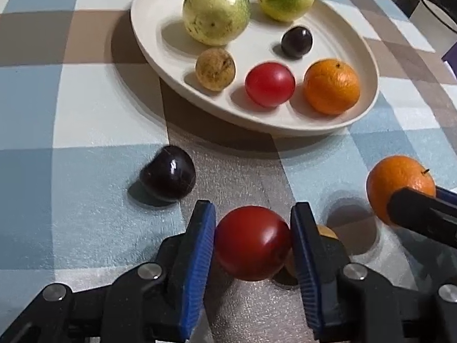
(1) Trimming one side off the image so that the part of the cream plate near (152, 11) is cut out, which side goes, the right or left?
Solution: left
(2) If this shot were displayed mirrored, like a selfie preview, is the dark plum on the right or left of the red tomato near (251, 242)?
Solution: right
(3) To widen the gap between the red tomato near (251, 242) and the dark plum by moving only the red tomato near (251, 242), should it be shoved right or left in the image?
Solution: right
